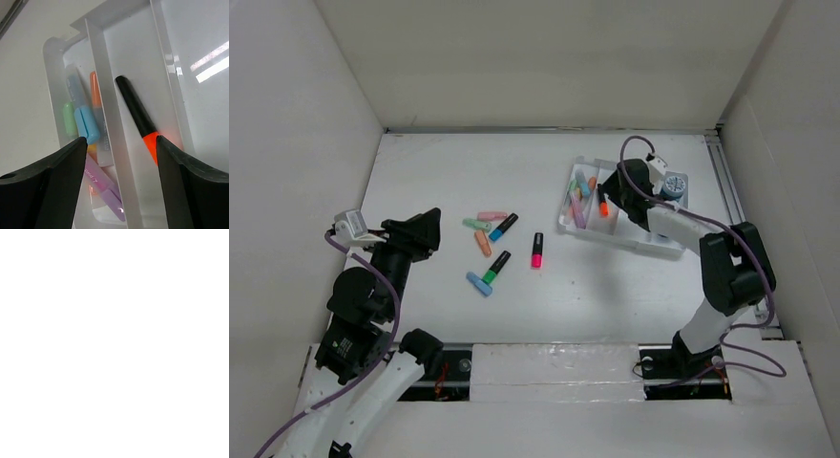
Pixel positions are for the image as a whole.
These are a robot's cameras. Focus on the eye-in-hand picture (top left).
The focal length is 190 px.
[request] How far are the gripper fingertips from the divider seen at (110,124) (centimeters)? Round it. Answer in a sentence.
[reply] The divider seen at (110,124) is located 7 cm from the end effector's fingertips.
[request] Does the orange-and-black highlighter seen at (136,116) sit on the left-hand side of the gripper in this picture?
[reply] No.
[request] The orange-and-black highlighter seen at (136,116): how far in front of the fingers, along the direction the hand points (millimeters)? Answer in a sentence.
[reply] Moving straight along its axis, the tool tip reaches the level of the orange-and-black highlighter seen at (136,116) after 53 mm.
